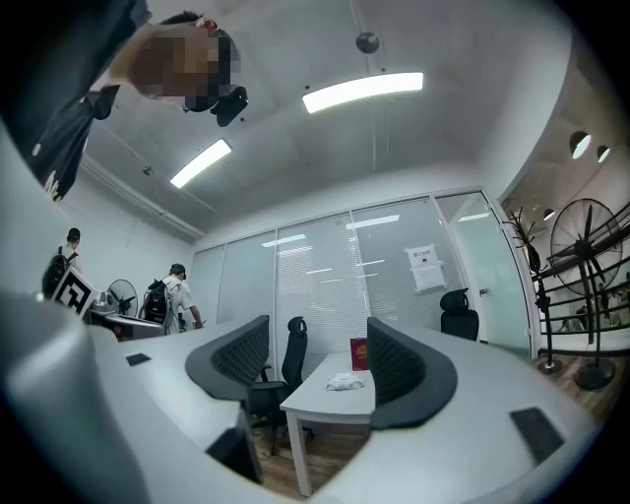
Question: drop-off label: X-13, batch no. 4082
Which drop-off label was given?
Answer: X-13

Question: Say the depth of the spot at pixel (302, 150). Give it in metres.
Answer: The camera is 2.33 m from the spot at pixel (302, 150).

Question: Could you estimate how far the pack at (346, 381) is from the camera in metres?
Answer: Maybe 0.62 m.

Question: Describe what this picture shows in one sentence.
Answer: A fisheye view of an office with pale desks, dark dividers and chairs in front of a glass partition, with a few people on the left.

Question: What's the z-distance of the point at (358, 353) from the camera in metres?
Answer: Around 0.87 m.

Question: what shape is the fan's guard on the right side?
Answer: round

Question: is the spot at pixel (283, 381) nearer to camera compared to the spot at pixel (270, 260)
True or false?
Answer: true

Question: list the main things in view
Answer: desks, office chairs, dark dividers, fans, ceiling lights, glass partition, coat stand, people, backpacks

